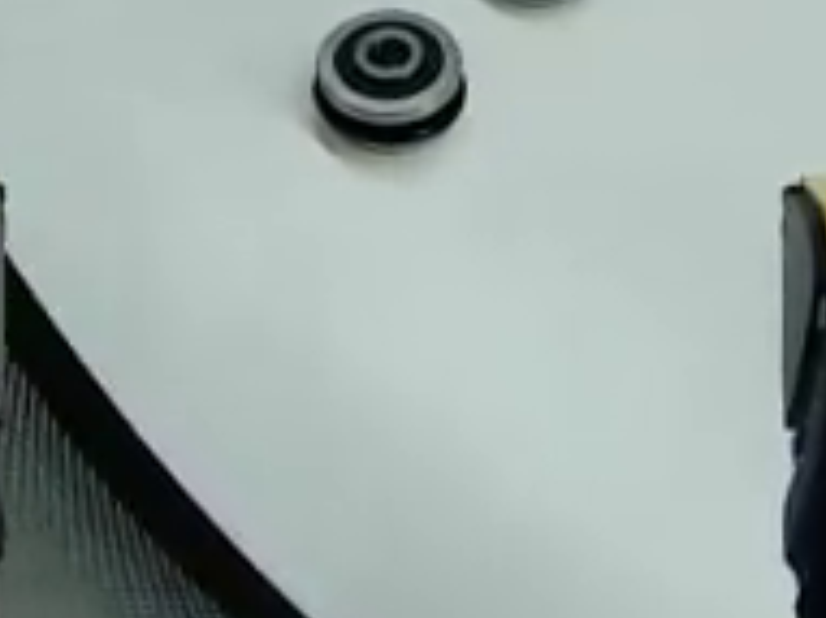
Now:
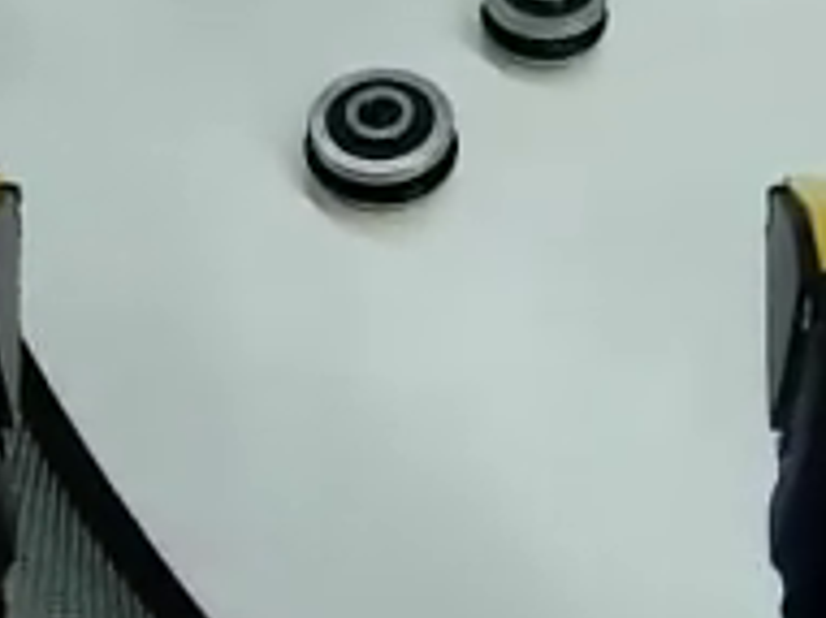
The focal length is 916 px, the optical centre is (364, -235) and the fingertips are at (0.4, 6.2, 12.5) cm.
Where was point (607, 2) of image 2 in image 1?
out of view
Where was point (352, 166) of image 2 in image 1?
[361, 106]
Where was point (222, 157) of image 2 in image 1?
[225, 106]
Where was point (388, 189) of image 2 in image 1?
[397, 129]
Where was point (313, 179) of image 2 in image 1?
[322, 121]
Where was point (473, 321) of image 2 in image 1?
[494, 258]
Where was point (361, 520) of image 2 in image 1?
[402, 463]
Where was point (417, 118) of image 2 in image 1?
[426, 59]
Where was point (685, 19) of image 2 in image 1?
out of view
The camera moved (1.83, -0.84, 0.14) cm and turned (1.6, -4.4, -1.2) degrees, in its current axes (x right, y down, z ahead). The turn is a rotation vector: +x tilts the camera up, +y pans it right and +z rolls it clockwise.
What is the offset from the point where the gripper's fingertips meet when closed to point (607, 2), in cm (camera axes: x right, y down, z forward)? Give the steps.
Same point in image 1: out of view, so can't triangulate
Depth by eye ~ 28.9 cm
Right of the camera ~ 8.0 cm
Down from the camera ~ 7.9 cm
From the fingertips = (right, down, depth) - fingertips = (8.0, 7.9, 28.9) - (0.4, 6.2, 12.5) = (7.6, 1.7, 16.4) cm
Between the fingers? no
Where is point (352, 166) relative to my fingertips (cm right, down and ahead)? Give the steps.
Same point in image 1: (361, 106)
Lens distortion: noticeable, but triangulation still works here
Without the rotation = (361, 106) rotated by (-1.6, 4.4, 1.2) degrees = (424, 137)
Parallax in x = 424 - 352 = 72 px
Pixels from centre = 424 - 364 = 60 px
Depth = (focal length * move right - pixels from centre * move ahead) / parallax = (916 * 1.83 - 60 * 0.14) / 72 = (1676.28 - 8.4) / 72 = 1667.88 / 72 = 23.2 cm
Right of the camera ~ -0.3 cm
Down from the camera ~ 10.9 cm
From the fingertips = (right, down, depth) - fingertips = (-0.3, 10.9, 23.2) - (0.4, 6.2, 12.5) = (-0.7, 4.7, 10.7) cm
Between the fingers? no
